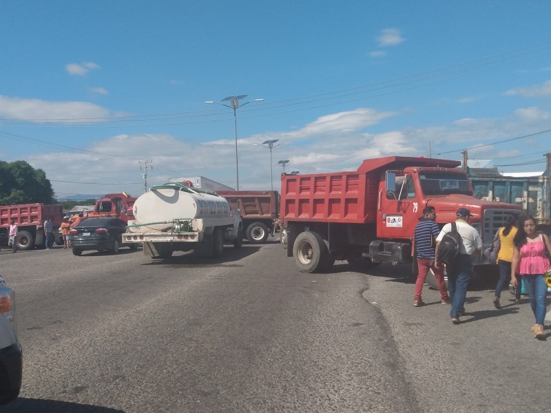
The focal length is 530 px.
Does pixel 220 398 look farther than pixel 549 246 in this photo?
No

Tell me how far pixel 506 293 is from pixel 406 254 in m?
2.09

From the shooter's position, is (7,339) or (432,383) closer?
(7,339)

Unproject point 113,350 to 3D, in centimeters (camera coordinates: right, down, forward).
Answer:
(-194, 173, 636)

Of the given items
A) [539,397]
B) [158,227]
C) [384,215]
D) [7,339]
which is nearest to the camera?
[7,339]

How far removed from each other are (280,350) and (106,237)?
1579 centimetres

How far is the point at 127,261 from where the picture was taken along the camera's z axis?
17.6 m

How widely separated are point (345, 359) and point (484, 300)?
15.4 ft

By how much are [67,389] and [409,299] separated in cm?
652

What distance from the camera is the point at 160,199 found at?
1716 cm

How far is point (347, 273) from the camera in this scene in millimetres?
13883

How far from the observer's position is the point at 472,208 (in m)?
10.3

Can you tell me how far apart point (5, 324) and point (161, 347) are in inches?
118

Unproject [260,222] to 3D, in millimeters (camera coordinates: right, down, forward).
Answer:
(-773, 808, 26531)

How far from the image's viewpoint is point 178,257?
1884 cm

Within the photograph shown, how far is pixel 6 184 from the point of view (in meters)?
53.2

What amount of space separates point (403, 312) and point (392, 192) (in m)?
3.84

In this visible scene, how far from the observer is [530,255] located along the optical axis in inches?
280

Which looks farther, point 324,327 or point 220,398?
point 324,327

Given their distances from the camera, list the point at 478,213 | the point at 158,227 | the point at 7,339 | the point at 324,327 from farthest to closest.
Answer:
the point at 158,227 → the point at 478,213 → the point at 324,327 → the point at 7,339

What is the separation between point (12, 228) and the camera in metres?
26.6

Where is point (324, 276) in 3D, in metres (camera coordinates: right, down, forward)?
(1.24, 1.75, 13.34)

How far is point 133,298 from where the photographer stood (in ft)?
33.1
